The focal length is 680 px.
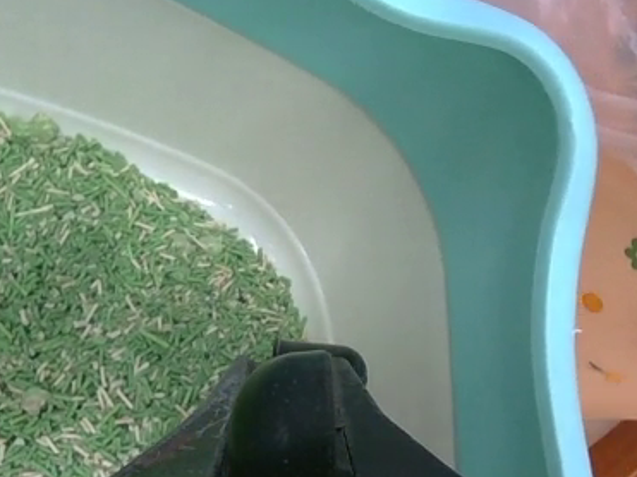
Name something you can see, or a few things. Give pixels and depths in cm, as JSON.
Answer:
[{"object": "scoop", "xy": [296, 441], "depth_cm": 9.6}]

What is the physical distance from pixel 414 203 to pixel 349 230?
3.7 centimetres

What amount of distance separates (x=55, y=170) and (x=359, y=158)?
0.12 m

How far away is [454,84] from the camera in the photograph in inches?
7.53

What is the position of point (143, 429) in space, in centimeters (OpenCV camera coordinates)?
(-6.4, 7.0, 24.2)

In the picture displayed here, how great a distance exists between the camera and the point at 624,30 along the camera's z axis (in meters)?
0.20

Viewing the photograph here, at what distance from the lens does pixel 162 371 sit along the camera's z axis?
250mm

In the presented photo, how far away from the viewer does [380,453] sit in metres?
0.09

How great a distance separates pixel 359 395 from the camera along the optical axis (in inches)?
4.60

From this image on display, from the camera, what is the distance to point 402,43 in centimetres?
18.6

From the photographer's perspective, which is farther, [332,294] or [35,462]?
[332,294]

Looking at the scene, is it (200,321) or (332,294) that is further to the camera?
(332,294)

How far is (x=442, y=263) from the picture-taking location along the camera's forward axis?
0.25m

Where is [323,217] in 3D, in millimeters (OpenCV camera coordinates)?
(2, -9, 287)

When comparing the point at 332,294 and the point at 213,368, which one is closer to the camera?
the point at 213,368

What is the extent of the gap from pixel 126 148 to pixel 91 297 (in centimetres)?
6.7

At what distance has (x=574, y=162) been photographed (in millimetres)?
167
